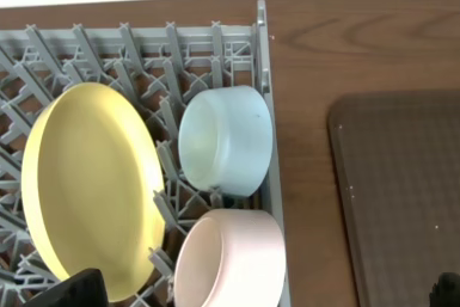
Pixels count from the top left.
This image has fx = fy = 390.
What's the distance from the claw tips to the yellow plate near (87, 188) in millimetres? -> 287 millimeters
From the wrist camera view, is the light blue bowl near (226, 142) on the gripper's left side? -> yes
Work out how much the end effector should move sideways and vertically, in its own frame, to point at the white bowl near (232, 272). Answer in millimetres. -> left 28 millimeters and down 138 millimeters
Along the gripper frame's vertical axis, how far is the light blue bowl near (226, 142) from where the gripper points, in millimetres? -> down 74 millimeters
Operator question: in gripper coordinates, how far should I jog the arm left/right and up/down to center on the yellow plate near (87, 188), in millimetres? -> left 158 millimeters and down 102 millimeters
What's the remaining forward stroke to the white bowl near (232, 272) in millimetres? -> 152 millimeters
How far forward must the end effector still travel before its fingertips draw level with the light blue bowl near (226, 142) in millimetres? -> 250 millimeters
